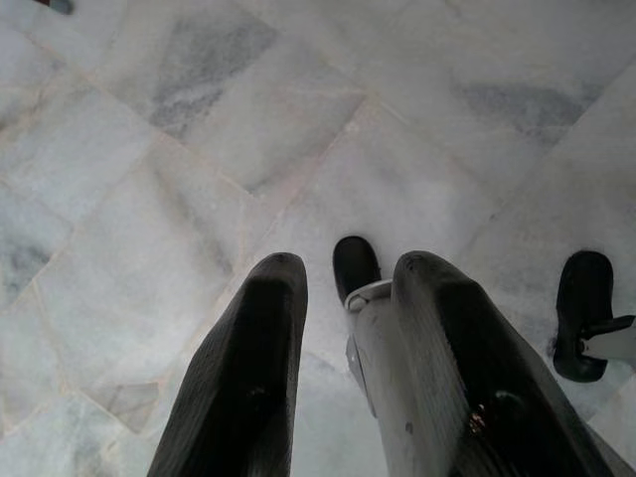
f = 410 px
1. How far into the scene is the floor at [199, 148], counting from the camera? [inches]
27.3 inches
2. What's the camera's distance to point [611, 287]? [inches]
24.1 inches
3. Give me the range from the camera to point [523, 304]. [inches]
25.3 inches
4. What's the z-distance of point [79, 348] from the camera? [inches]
28.3 inches
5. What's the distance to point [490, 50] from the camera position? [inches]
25.5 inches
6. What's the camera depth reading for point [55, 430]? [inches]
28.6 inches
